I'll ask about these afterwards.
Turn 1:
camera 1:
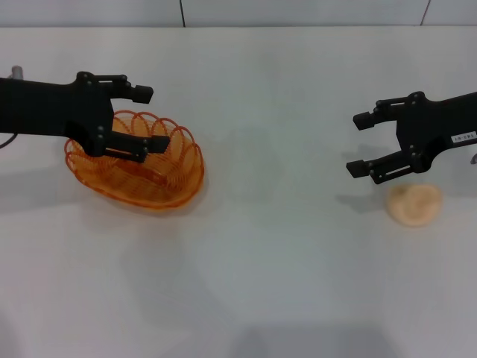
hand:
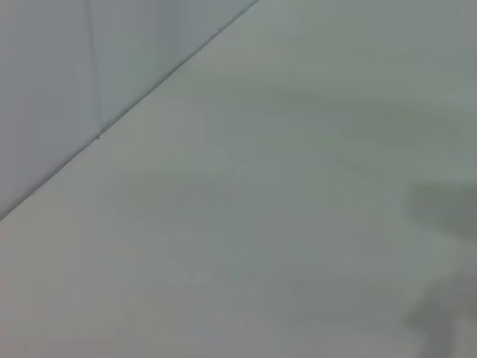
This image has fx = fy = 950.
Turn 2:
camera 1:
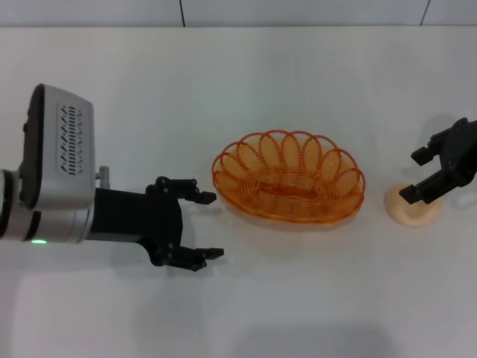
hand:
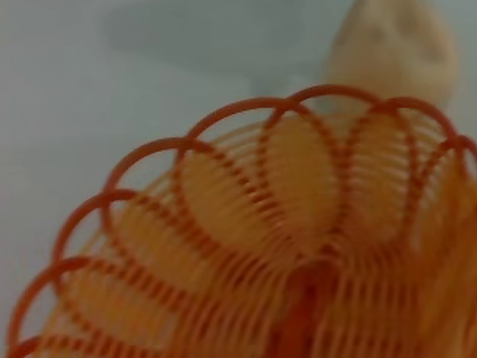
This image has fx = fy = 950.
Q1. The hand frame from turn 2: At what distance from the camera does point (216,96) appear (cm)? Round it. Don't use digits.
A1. Forty-two centimetres

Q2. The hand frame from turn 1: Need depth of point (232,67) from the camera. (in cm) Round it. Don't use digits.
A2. Seventy-three centimetres

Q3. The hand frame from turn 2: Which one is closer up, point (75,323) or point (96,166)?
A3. Point (75,323)

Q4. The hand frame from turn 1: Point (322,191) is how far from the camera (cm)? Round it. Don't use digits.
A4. Fifty-eight centimetres

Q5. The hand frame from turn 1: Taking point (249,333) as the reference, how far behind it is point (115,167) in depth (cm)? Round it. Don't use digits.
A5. Fourteen centimetres

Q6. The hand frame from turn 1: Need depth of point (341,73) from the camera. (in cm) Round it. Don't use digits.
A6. Seventy-two centimetres

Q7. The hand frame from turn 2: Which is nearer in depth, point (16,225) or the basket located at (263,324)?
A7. The basket located at (263,324)

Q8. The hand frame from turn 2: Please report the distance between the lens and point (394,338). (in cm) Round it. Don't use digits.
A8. Twenty-eight centimetres

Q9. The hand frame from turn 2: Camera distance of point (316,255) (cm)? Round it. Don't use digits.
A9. Thirty-two centimetres

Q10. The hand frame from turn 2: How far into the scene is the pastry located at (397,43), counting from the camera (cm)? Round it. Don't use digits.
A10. Thirty-six centimetres

